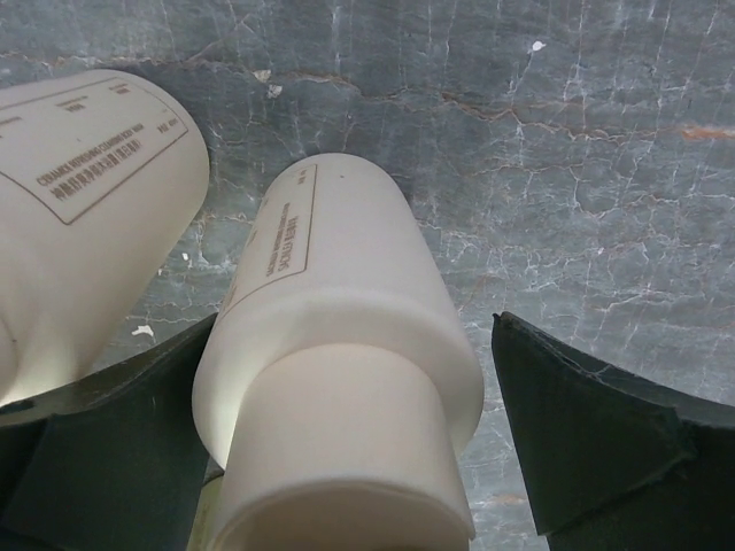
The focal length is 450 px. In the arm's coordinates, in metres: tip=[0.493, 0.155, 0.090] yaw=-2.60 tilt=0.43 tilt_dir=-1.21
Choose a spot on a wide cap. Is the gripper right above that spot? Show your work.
Wide cap: at (342, 431)
Going straight down, the gripper lands at: (349, 242)
Gap right in the picture ≈ -0.008 m
Gap up in the picture ≈ 0.025 m (measured parallel to the ground, though from here the point appears below the landing spot)
Picture right, in the arm's axes = (cos(yaw), sin(yaw)) = (cos(-2.60), sin(-2.60)) = (-0.857, -0.516)
Picture up, in the arm's axes = (-sin(yaw), cos(yaw)) = (0.516, -0.857)
Move = gap right · picture right + gap up · picture up = -0.008 · (-0.857, -0.516) + 0.025 · (0.516, -0.857) = (0.020, -0.017) m
New position = tip + move = (0.493, 0.155) + (0.020, -0.017) = (0.513, 0.138) m
Distance to move = √(0.020² + (-0.017)²) = 0.026 m
Lined up (within 0.02 m)? 0.026 ≥ 0.02, so no
